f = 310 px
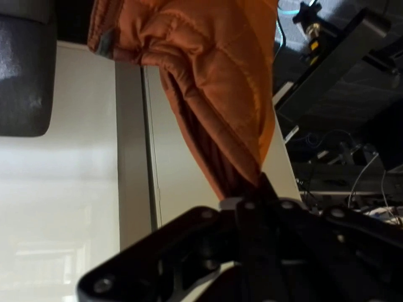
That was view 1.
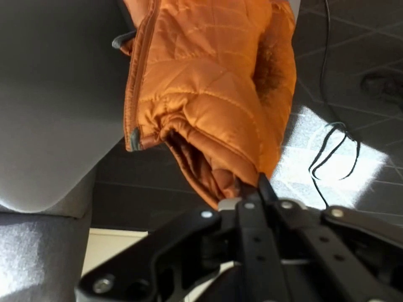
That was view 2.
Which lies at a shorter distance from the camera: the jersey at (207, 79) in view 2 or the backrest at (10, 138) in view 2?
The jersey
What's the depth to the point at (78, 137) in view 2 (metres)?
0.65 m
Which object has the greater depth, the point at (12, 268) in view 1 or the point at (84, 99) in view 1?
The point at (84, 99) in view 1
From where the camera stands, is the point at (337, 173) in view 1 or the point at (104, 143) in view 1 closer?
The point at (104, 143) in view 1
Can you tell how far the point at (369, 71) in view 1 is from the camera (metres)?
2.49 m
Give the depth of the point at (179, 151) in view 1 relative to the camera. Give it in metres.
1.75 m
